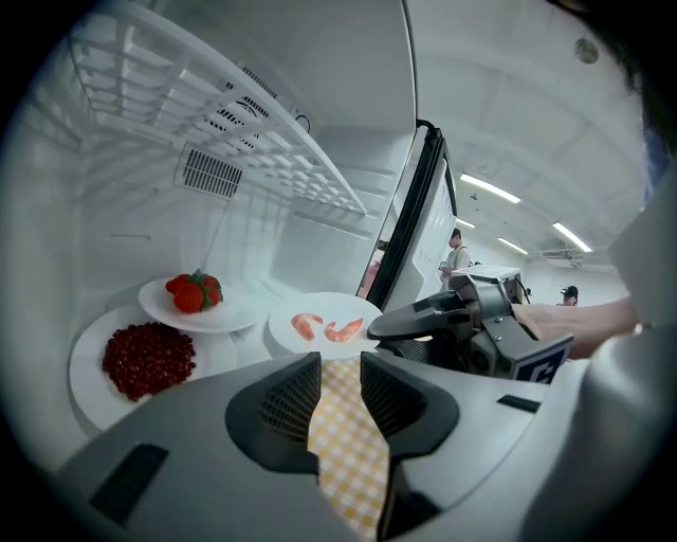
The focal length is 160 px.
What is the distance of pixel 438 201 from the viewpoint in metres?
0.344

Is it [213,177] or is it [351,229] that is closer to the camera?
[213,177]

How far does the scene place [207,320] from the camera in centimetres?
13.9

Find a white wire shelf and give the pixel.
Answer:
(243, 116)

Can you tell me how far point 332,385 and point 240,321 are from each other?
0.549ft

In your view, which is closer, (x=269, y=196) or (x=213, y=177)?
(x=213, y=177)

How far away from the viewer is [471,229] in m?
4.311

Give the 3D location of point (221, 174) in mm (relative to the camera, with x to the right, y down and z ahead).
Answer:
(-178, -147, 185)

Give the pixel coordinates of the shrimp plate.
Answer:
(327, 325)

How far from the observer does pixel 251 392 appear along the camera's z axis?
0.058 meters

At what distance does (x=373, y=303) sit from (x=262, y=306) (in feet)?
0.644

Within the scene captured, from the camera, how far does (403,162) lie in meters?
0.246

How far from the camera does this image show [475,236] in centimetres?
429.2

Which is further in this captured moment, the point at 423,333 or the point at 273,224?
the point at 273,224

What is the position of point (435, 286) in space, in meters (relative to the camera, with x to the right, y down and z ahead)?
(0.344, 0.050, 0.532)

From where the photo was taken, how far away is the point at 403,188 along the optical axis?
26.9cm

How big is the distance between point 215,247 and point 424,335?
321 millimetres

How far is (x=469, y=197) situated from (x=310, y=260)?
5.056 meters

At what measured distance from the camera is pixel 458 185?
126.07 inches
